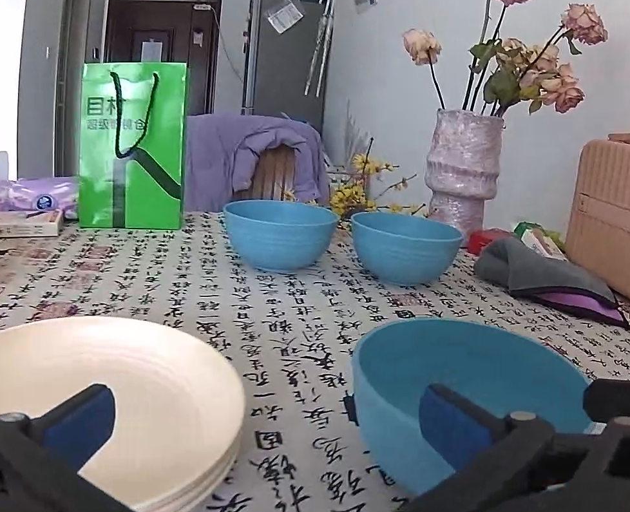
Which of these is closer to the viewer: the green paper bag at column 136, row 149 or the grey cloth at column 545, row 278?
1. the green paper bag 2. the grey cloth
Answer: 2
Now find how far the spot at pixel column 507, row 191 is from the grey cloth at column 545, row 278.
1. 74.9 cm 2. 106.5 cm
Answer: 1
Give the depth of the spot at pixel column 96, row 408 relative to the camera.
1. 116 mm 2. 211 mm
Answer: 1
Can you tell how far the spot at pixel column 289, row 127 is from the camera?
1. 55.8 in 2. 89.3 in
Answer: 1
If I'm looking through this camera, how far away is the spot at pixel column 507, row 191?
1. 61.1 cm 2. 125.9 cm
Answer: 2
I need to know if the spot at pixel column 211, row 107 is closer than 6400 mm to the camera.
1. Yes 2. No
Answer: 1
